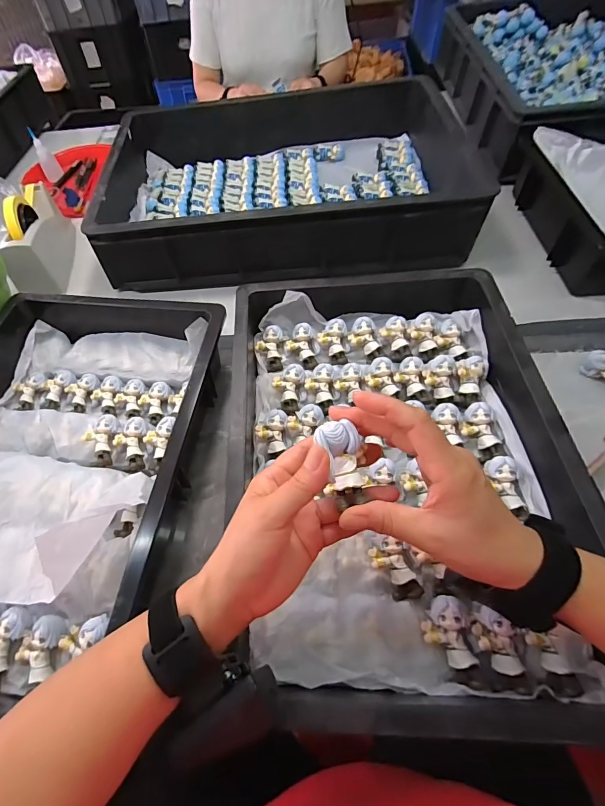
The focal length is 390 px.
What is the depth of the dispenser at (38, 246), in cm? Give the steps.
Endpoints: (37, 183), (37, 294)
Physical span ≈ 19.3 cm
Span in pixels = 294 - 183 = 111 px
Depth = focal length · physical span / span in pixels = 390 · 19.3 / 111 = 67.8 cm
